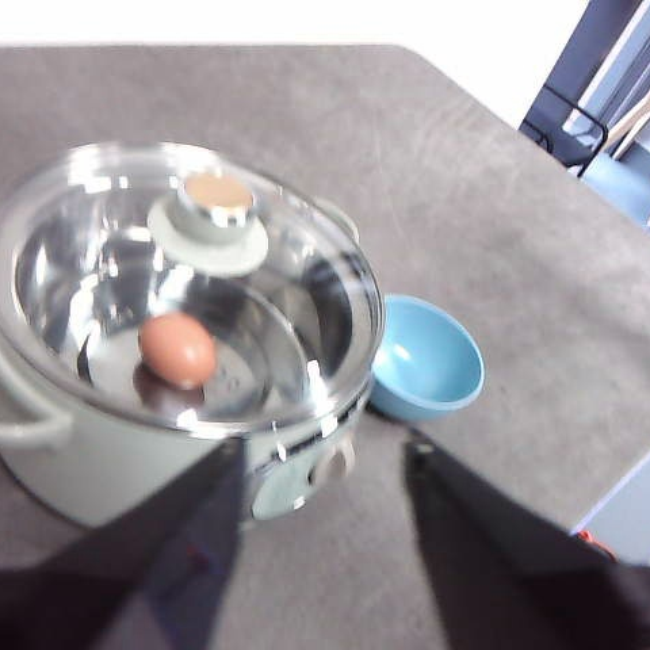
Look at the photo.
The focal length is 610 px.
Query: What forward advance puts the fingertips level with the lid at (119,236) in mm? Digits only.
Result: 321
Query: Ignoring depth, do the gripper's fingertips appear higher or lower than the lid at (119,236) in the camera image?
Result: lower
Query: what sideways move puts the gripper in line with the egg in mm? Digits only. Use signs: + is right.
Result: -105
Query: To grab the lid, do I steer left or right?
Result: left
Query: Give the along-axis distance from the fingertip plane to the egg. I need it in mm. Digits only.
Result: 281
